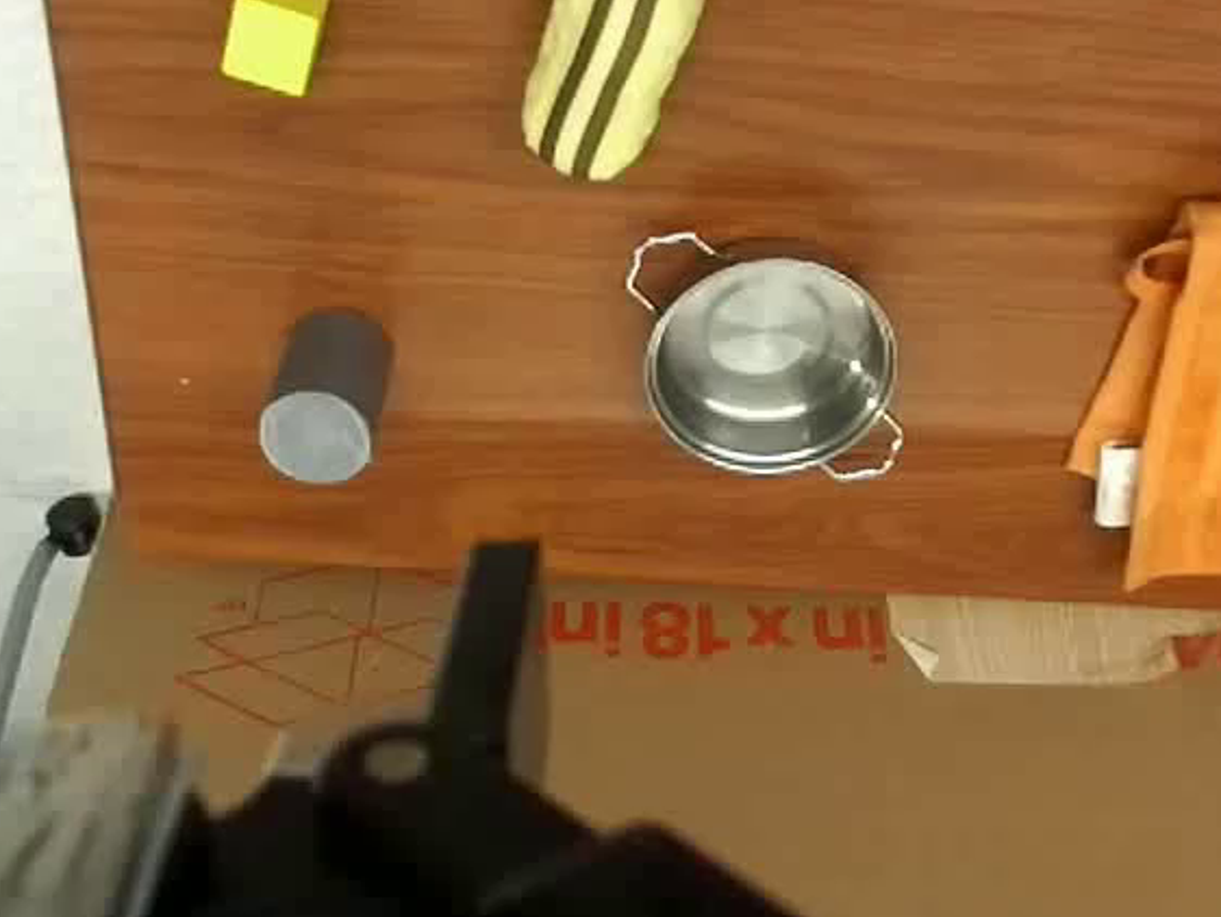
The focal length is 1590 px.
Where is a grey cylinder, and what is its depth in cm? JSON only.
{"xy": [329, 396], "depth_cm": 61.8}
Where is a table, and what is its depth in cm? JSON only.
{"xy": [1000, 38], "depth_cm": 58.3}
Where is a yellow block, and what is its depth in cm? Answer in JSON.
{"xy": [274, 33], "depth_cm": 55.3}
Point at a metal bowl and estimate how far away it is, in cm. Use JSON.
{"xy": [772, 366], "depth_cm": 65.7}
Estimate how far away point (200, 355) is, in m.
0.662
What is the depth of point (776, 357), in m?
0.654
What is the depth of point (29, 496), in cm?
161.7
